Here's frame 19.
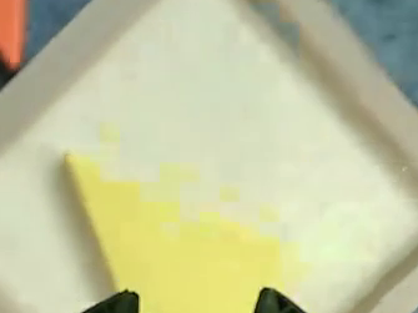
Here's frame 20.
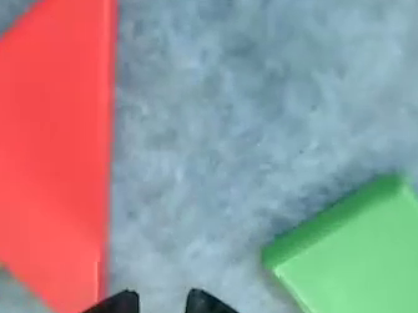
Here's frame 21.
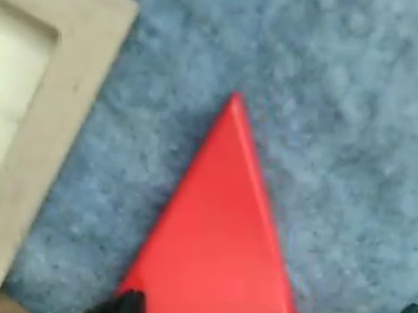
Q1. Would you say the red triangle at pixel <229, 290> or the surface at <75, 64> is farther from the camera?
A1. The red triangle at pixel <229, 290>

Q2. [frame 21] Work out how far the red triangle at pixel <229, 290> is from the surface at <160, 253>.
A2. About 15mm

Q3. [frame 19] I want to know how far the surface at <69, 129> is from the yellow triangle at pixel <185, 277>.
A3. About 51mm

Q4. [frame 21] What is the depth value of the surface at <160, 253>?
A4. About 106mm

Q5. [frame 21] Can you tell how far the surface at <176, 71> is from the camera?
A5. About 95mm

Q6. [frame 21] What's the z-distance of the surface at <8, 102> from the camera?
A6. About 94mm

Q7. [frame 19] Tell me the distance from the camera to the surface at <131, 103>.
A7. About 151mm

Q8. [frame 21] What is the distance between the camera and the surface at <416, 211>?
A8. About 105mm

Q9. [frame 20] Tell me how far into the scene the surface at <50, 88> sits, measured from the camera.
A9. About 113mm

